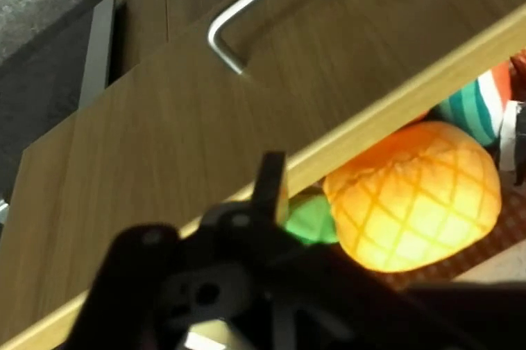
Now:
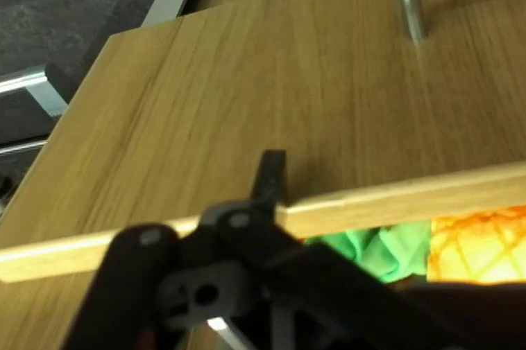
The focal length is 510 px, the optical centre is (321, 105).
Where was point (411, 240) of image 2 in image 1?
[316, 217]
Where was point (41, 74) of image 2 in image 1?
[2, 197]
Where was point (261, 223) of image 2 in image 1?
on the gripper
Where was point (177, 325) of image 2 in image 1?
on the gripper
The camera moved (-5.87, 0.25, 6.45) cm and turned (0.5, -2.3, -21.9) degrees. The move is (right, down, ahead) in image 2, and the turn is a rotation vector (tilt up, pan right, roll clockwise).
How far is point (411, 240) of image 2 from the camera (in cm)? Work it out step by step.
Match in image 1: (316, 217)
Lens distortion: small
With the camera's turn undone = (316, 217) rotated by (-0.5, 2.3, 21.9) degrees = (294, 215)
Disparity in x = 294 − 411 = -117 px
Pixels from centre = 294 − 321 = -27 px
Depth = (focal length × move right − pixels from centre × move ahead) ÷ disparity = (510 × (-5.87) − (-27) × 6.45) ÷ (-117) = (-2993.7 − (-174.15)) ÷ (-117) = -2819.55 ÷ (-117) = 24.1 cm
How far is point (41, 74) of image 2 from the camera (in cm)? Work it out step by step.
Match in image 1: (2, 197)
Lens distortion: small
With the camera's turn undone = (2, 197) rotated by (-0.5, 2.3, 21.9) degrees = (18, 80)
Disparity in x = 18 − 41 = -23 px
Pixels from centre = 18 − 321 = -303 px
Depth = (focal length × move right − pixels from centre × move ahead) ÷ disparity = (510 × (-5.87) − (-303) × 6.45) ÷ (-23) = (-2993.7 − (-1954.35)) ÷ (-23) = -1039.35 ÷ (-23) = 45.2 cm
